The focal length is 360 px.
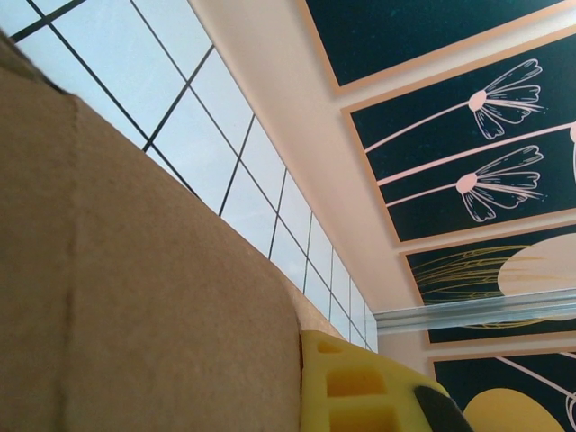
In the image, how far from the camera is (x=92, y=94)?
0.807 ft

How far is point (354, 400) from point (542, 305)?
911 millimetres

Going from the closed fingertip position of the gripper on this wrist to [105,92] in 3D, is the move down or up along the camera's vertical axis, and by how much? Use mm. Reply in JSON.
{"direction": "up", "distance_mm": 126}

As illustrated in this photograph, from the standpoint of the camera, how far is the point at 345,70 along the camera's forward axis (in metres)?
0.468

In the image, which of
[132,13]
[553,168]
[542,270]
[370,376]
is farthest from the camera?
[542,270]

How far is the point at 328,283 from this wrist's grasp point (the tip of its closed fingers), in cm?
51.4

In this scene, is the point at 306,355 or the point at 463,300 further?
the point at 463,300

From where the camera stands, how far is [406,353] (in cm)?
84.3

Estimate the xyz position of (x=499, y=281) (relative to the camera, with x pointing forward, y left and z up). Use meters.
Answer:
(0.758, -0.457, -0.136)

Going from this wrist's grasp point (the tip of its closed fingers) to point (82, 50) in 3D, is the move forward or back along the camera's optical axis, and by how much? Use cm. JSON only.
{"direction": "forward", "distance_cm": 15.3}

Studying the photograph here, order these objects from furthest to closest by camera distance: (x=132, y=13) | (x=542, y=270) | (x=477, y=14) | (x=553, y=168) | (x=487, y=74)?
(x=542, y=270) → (x=553, y=168) → (x=487, y=74) → (x=477, y=14) → (x=132, y=13)

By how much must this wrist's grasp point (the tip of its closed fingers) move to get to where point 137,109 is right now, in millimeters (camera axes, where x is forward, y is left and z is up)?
(189, 121, 121)

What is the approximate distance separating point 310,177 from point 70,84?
409 millimetres

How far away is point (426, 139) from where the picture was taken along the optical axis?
52.9cm

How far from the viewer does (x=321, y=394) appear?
0.203 ft

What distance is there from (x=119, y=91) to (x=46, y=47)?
54 millimetres

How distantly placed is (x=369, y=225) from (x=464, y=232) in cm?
17.8

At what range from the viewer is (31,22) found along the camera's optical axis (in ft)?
0.711

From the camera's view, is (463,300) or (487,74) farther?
(463,300)

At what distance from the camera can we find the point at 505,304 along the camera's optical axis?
31.32 inches

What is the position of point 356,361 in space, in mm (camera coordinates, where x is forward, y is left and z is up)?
(73, -15, -30)

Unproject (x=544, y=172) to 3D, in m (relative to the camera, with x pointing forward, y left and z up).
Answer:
(0.547, -0.402, 0.071)

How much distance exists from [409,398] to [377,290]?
2.635 ft

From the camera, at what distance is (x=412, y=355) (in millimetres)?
834

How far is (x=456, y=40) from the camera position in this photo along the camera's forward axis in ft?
1.401

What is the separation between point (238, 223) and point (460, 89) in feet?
1.128

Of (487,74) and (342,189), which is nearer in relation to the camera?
(487,74)
